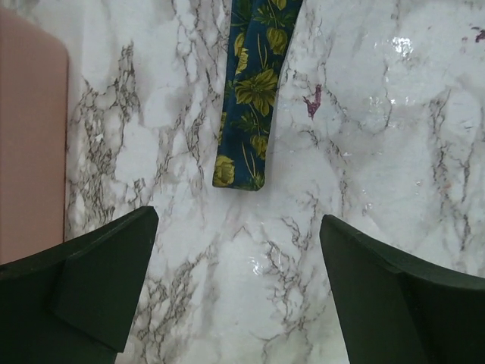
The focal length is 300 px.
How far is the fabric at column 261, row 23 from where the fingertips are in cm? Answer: approximately 16.2 cm
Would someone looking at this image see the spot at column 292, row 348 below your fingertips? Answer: yes
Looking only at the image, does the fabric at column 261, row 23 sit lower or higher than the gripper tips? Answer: higher
